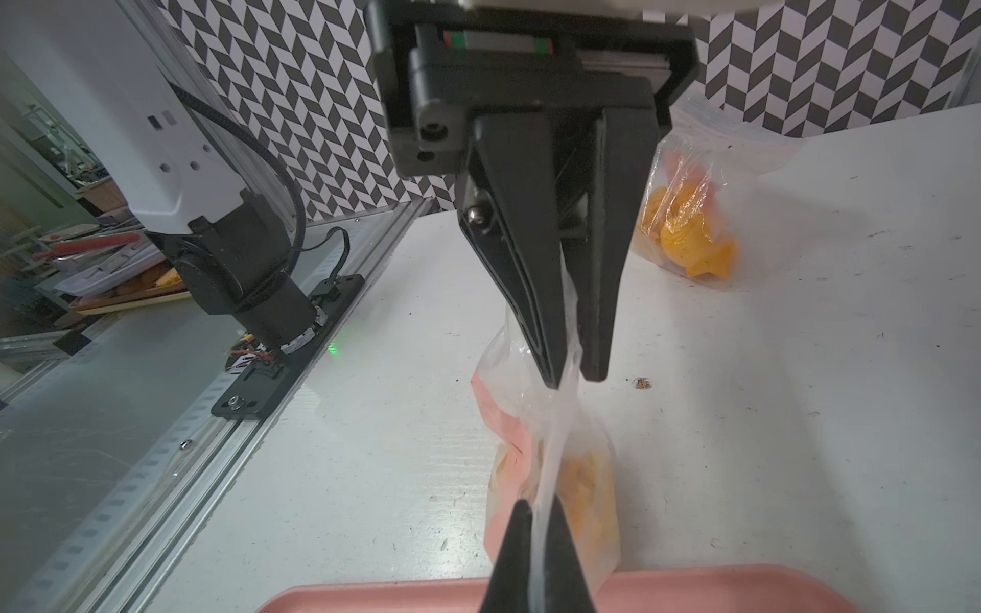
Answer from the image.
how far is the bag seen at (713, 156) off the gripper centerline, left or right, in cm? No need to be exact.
Maybe 16cm to the right.
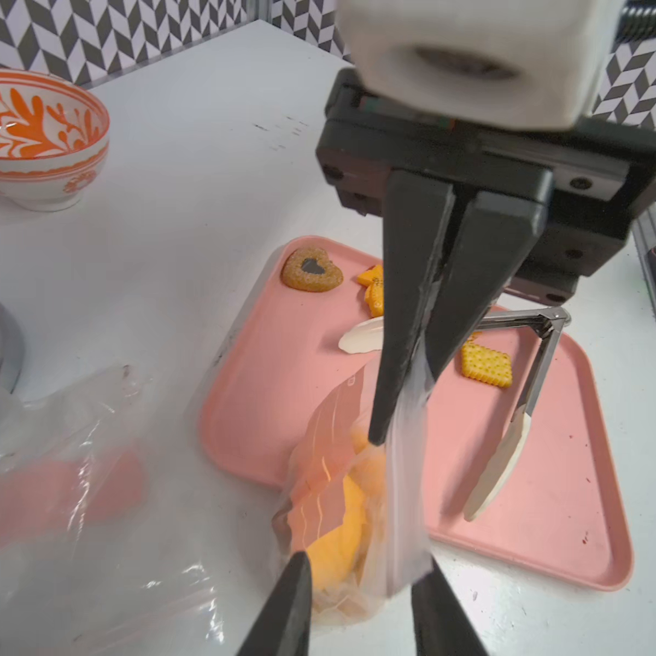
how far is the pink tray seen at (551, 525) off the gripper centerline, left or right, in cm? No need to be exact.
Maybe 15cm to the right.
